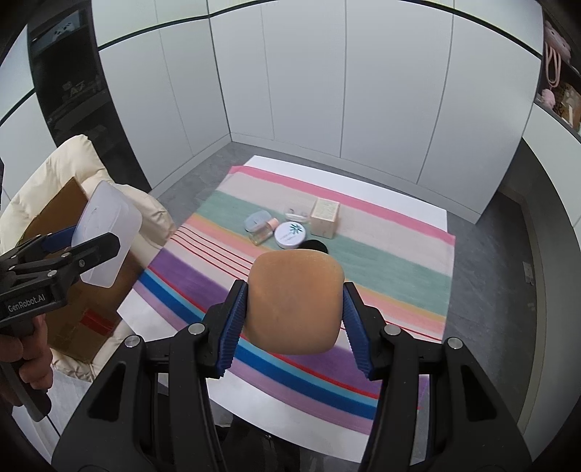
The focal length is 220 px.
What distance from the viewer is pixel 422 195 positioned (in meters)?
1.082

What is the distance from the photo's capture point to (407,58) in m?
0.640

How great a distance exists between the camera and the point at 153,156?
1.100 metres

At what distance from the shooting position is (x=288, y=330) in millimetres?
100

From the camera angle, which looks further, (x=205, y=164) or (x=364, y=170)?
(x=205, y=164)

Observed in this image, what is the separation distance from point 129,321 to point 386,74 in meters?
1.205

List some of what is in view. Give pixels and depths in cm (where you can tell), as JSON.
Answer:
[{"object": "small glass bottle", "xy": [263, 232]}, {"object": "cloth", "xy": [381, 261], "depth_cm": 37.3}, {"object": "tan makeup sponge", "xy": [294, 298], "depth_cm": 10.6}, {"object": "beige carton", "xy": [325, 218], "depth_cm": 38.0}, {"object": "clear small case", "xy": [296, 214]}, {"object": "round white compact", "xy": [291, 235], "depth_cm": 40.4}]

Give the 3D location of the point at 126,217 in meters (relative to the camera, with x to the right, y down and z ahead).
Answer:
(-0.124, -0.008, 0.134)

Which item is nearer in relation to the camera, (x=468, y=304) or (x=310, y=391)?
(x=310, y=391)

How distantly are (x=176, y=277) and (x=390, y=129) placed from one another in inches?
42.20

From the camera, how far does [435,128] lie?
31.29 inches

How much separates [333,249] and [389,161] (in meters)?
0.901

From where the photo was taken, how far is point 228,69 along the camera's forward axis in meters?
1.141

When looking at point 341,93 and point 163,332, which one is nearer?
point 163,332

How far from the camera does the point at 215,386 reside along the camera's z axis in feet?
0.824

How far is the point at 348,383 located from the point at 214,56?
1.700 meters

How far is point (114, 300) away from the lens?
332 mm

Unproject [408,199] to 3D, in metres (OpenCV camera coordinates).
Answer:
(0.273, -0.069, 0.469)
